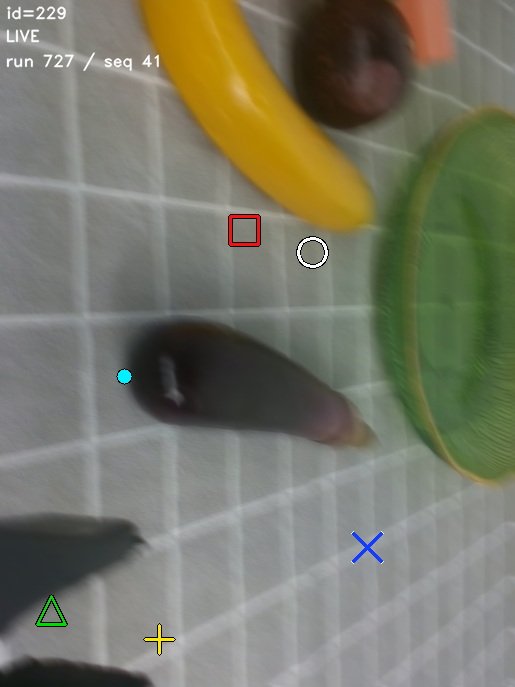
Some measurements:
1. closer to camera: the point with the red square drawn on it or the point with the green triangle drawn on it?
the point with the green triangle drawn on it
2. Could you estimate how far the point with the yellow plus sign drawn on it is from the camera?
roughly 0.273 meters
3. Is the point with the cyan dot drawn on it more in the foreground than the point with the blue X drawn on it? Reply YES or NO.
YES
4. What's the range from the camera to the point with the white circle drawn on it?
roughly 0.353 meters
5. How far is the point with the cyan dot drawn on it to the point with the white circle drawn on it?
roughly 0.140 meters
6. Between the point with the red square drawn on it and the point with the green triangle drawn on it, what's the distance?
roughly 0.184 meters
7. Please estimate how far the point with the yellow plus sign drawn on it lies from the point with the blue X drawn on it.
roughly 0.164 meters
